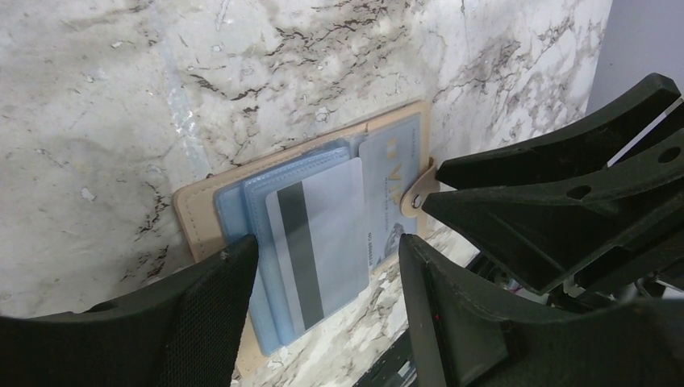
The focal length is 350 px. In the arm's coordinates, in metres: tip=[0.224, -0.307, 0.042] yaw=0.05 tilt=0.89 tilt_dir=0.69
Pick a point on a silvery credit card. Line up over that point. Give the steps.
Silvery credit card: at (390, 148)
Spot straight below the gripper: (296, 225)
Error right in the picture ≈ 0.068 m
Error up in the picture ≈ 0.025 m
Picture right, in the arm's axes = (cos(yaw), sin(yaw)) = (cos(0.05), sin(0.05)) = (0.999, 0.050)
Picture up, in the arm's axes = (-sin(yaw), cos(yaw)) = (-0.050, 0.999)
Move = error right × picture right + error up × picture up = 0.068 × (0.999, 0.050) + 0.025 × (-0.050, 0.999) = (0.067, 0.028) m
Goal = tip + move = (0.224, -0.307) + (0.067, 0.028) = (0.291, -0.279) m
Distance to move = √(0.067² + 0.028²) = 0.073 m
Already lined up (within 0.02 m)? 0.073 ≥ 0.02, so no
